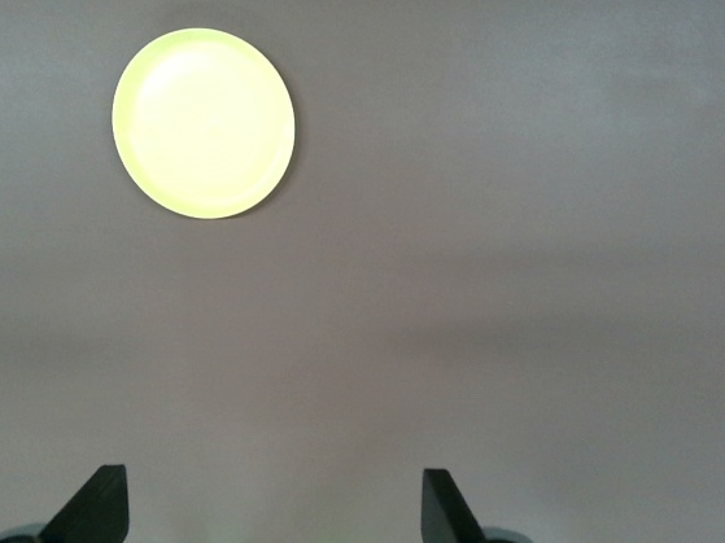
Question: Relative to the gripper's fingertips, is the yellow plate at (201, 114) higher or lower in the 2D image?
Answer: higher

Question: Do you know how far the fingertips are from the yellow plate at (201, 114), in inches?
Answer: 17.6

